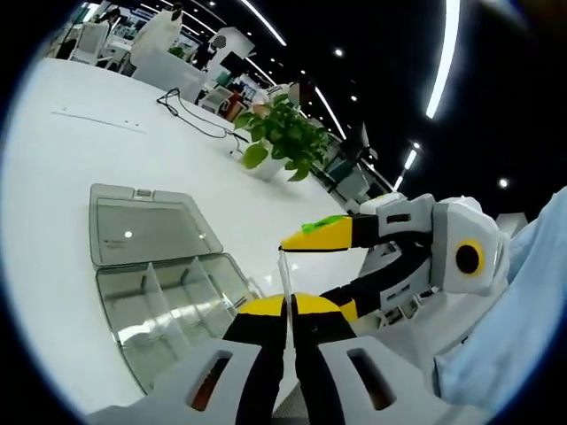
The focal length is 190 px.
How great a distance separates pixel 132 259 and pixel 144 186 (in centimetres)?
16.0

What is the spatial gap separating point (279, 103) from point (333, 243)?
2.056 feet

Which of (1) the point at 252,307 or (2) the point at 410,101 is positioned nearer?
(1) the point at 252,307

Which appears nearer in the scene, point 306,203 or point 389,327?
point 389,327

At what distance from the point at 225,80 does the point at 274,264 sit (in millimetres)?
3750

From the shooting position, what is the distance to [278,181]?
2.703 feet

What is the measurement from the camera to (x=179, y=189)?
0.299 metres

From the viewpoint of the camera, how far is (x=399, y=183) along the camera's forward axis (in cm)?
514.9

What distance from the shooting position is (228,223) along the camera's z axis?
0.338 metres

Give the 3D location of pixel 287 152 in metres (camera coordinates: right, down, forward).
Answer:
(-0.002, -0.194, 0.602)

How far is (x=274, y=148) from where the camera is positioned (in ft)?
1.912

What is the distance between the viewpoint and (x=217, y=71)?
2.655 meters

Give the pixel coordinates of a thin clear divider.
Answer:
[283,270]

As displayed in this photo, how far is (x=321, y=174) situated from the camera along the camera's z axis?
78.02 inches

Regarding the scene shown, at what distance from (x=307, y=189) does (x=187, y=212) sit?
39.96 inches

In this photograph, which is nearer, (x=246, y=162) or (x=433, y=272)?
(x=433, y=272)

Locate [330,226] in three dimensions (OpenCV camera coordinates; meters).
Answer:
(0.026, 0.009, 0.115)

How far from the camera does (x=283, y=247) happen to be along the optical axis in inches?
4.60
